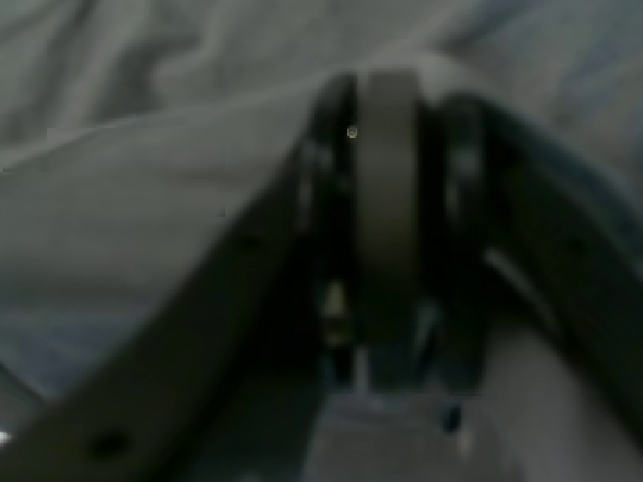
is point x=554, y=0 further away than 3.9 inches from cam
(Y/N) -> Y
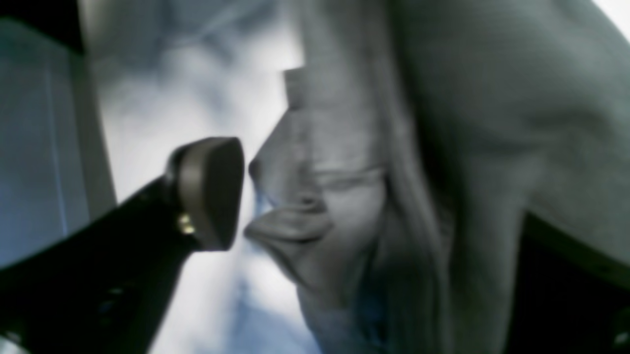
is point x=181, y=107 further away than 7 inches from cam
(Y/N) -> N
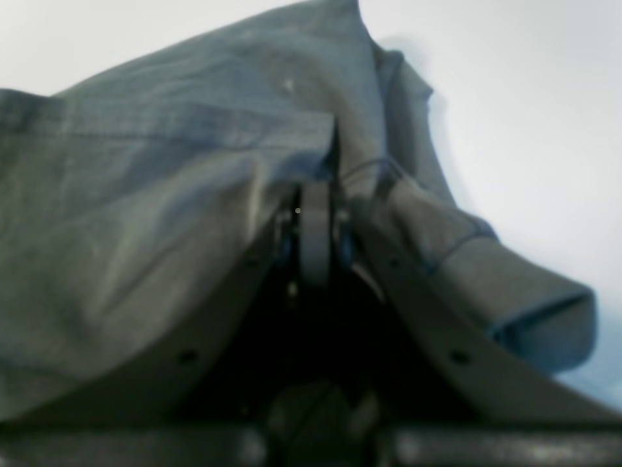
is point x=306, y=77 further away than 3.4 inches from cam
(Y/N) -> Y
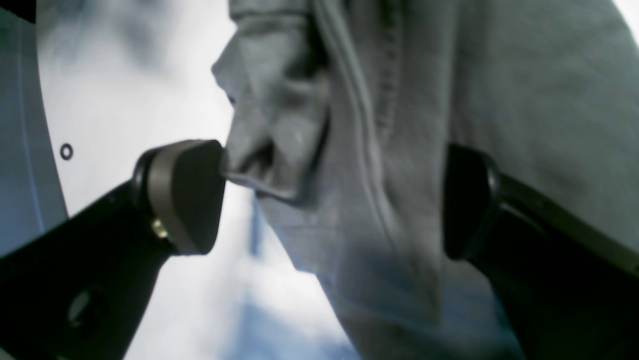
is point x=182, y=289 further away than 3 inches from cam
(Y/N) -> Y
